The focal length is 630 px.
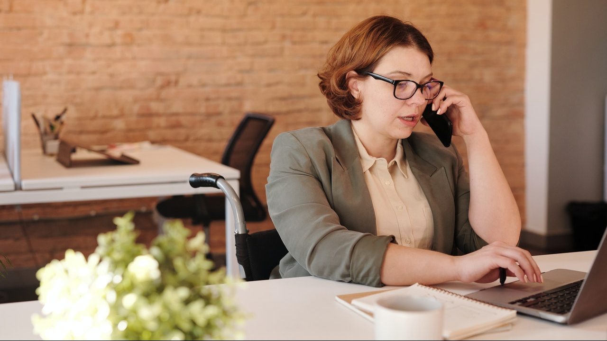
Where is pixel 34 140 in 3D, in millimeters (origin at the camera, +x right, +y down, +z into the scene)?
(-1662, -186, 3924)

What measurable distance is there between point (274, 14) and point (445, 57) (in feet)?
4.19

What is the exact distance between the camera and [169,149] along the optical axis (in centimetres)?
378

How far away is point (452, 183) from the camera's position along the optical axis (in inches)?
64.2

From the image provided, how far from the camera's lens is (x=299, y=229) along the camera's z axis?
1310mm

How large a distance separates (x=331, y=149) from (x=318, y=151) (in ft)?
0.13

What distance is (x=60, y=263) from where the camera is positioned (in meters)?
0.71

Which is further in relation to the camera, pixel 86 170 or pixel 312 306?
pixel 86 170

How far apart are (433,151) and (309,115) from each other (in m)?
2.74

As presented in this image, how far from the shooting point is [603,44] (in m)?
4.36

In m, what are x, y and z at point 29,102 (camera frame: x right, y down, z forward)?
(-1.67, -0.42, 3.86)

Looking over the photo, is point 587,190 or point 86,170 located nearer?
point 86,170

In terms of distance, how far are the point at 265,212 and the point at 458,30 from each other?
2.12 m

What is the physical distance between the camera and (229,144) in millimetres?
3602

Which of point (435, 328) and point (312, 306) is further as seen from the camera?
point (312, 306)

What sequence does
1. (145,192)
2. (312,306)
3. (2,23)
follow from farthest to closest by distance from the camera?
(2,23) → (145,192) → (312,306)

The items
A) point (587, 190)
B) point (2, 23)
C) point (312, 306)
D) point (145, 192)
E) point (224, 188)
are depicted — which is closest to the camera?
point (312, 306)

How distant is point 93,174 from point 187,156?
0.71 m

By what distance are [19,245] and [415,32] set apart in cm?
316

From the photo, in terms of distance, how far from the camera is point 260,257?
149 cm

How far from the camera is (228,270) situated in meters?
2.79

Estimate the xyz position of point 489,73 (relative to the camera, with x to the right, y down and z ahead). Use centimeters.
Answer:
(137, -71, 467)

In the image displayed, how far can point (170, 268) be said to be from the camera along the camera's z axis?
0.70 m
